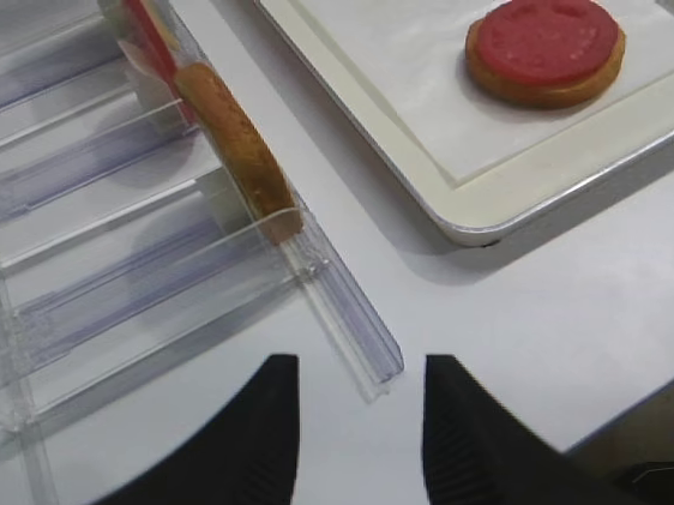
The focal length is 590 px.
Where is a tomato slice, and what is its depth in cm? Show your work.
Location: (535, 42)
Endpoints: (479, 43), (615, 43)
Span in the image = 615 − 479 = 136 px
True span ≈ 8.1 cm
Depth = focal length × true span / span in the image = 590 × 8.1 / 136 = 35.1 cm
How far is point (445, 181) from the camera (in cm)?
35.0
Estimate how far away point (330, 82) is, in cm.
39.6
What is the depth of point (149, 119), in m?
0.406
